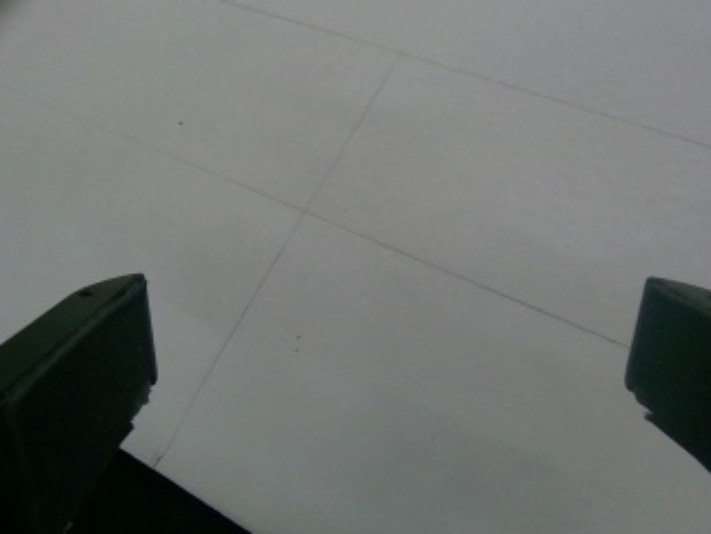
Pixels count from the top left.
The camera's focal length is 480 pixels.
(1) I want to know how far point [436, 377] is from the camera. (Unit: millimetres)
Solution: From the viewpoint of this photo, point [436, 377] is 170 mm away.
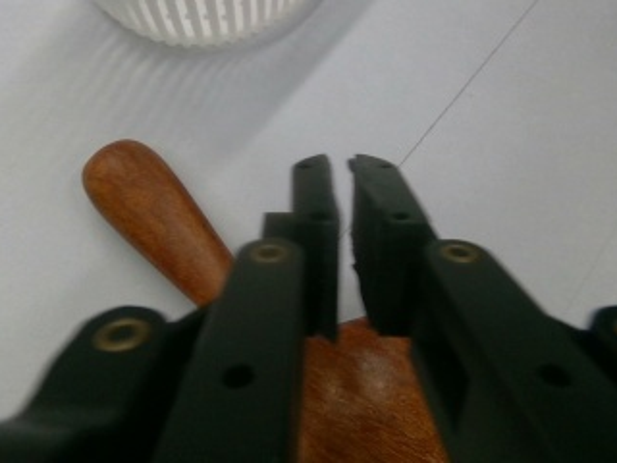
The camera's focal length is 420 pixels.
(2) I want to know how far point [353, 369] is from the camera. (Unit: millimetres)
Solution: From the viewpoint of this photo, point [353, 369] is 116 mm away.
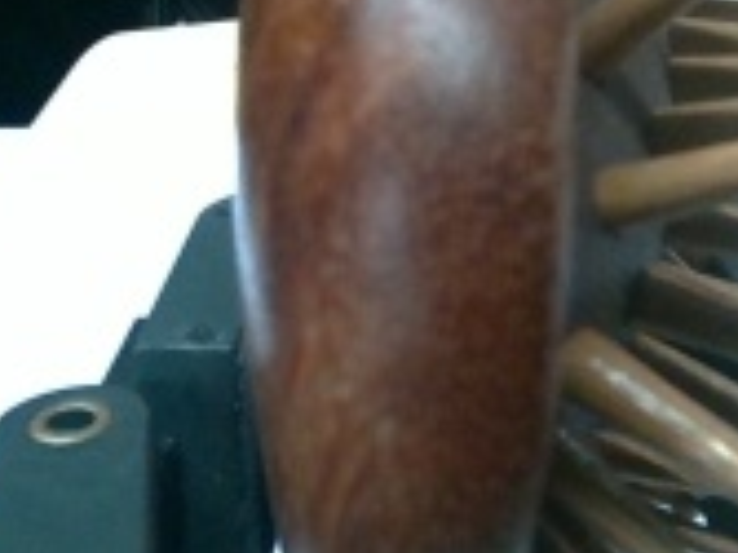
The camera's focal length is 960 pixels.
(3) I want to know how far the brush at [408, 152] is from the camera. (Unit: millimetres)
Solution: From the viewpoint of this photo, the brush at [408, 152] is 52 mm away.
